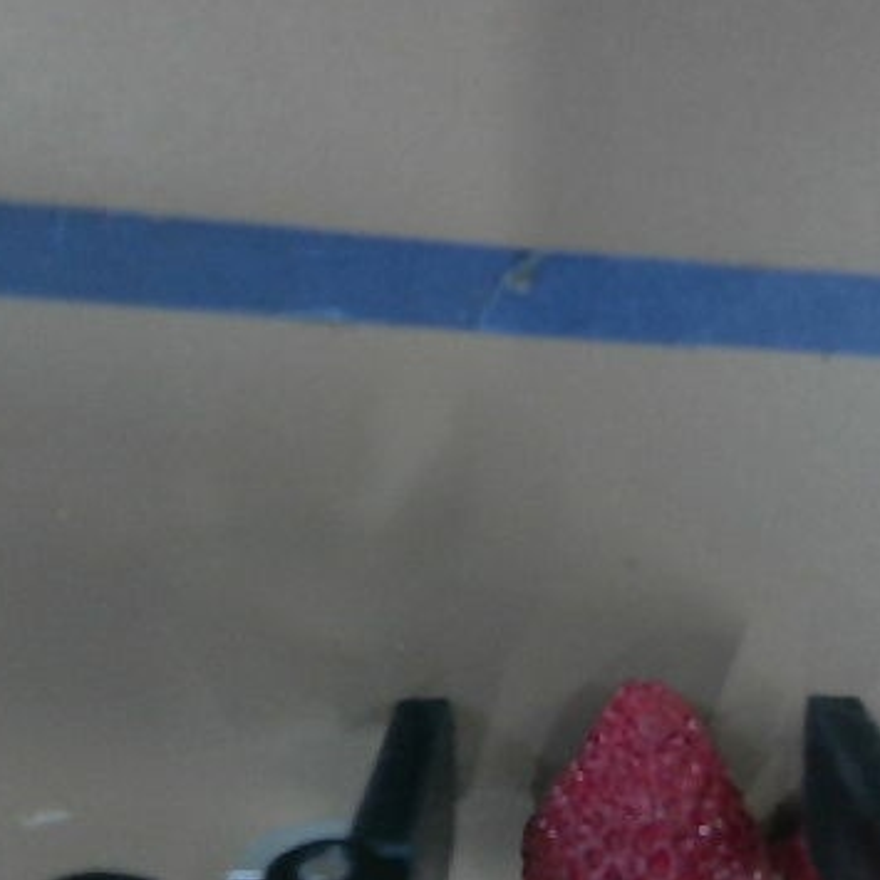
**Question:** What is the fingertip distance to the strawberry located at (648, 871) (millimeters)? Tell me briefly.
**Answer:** Right now, the strawberry located at (648, 871) is 20mm from the gripper tips.

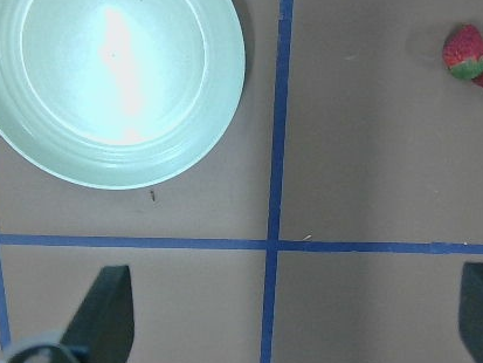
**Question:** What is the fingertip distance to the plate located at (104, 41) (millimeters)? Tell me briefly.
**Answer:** Right now, the plate located at (104, 41) is 294mm from the gripper tips.

